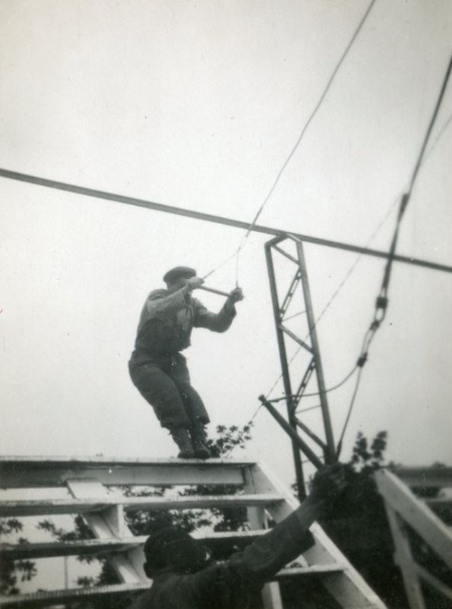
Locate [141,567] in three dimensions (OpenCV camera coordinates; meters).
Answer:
(-0.48, 1.48, 3.52)

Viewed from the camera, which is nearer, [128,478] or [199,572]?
[199,572]

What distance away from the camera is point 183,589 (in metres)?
2.41

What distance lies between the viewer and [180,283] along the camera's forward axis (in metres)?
6.29

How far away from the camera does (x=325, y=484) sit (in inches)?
95.2

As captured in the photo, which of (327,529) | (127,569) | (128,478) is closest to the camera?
(127,569)

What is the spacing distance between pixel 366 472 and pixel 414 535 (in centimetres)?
179

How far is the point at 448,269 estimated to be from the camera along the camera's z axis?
7.06m

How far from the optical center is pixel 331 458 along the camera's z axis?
5938 mm

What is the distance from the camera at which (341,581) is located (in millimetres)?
3896

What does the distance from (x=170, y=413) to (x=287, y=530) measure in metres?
3.07

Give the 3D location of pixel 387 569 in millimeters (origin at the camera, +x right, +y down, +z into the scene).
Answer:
(3439, 5657, 13375)

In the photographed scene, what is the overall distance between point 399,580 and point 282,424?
8983 mm

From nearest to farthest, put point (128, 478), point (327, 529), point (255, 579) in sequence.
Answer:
point (255, 579), point (128, 478), point (327, 529)

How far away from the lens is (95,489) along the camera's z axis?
406 cm

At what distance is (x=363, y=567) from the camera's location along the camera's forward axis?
44.4 feet

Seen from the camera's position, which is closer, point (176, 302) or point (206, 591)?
point (206, 591)

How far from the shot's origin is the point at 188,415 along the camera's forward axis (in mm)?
5492

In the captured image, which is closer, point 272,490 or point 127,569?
point 127,569

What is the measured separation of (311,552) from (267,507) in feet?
1.59

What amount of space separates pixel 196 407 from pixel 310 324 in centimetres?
209

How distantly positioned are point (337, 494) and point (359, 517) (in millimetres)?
13571

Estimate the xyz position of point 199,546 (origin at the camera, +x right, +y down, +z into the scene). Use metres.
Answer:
(-0.12, 1.05, 2.72)
